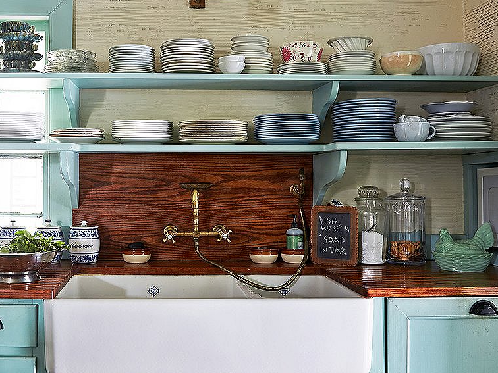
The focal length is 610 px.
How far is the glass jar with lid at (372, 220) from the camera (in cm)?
260.5
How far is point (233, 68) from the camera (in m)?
2.443
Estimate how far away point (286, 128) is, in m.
2.426
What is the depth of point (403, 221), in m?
2.592
